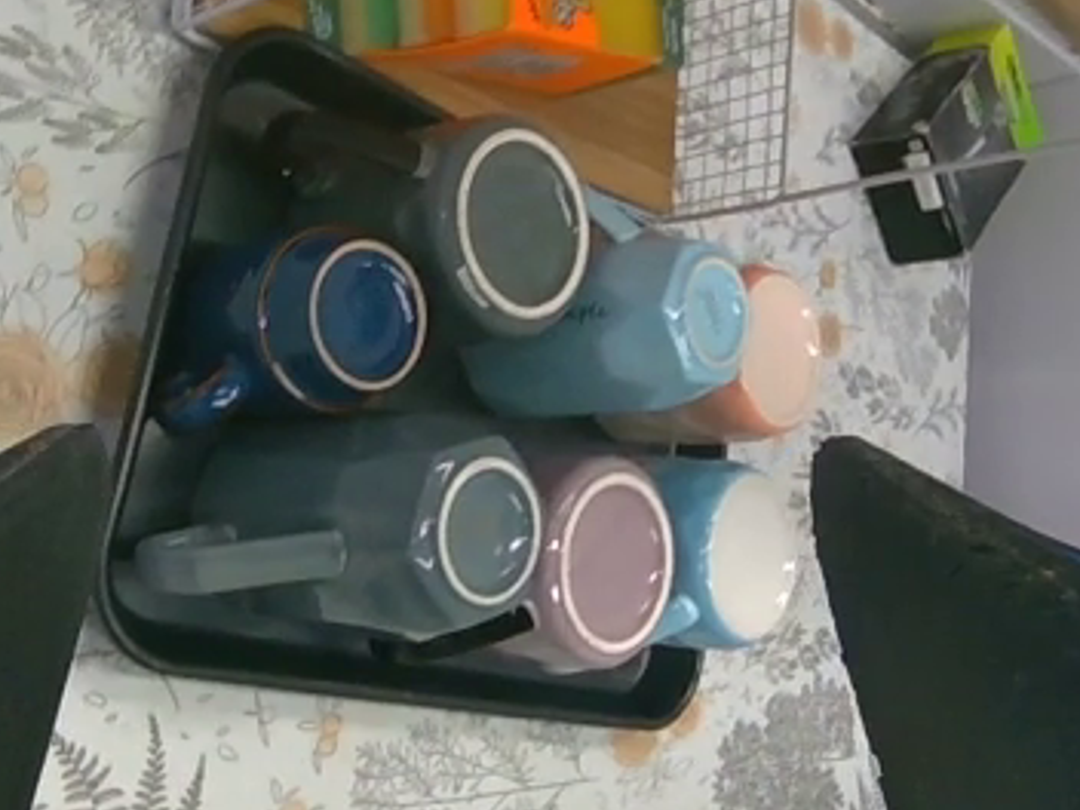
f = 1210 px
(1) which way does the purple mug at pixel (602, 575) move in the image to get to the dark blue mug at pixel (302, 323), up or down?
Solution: Up
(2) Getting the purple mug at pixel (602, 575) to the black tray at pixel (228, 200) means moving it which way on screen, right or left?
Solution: Left
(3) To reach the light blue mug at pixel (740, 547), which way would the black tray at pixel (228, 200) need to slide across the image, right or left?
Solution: Right
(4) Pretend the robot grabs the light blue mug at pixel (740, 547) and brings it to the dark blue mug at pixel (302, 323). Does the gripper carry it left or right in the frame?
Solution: Left
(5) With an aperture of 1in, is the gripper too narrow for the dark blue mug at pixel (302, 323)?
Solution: Yes
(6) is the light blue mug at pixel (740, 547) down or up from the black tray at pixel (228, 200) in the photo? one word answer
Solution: Down
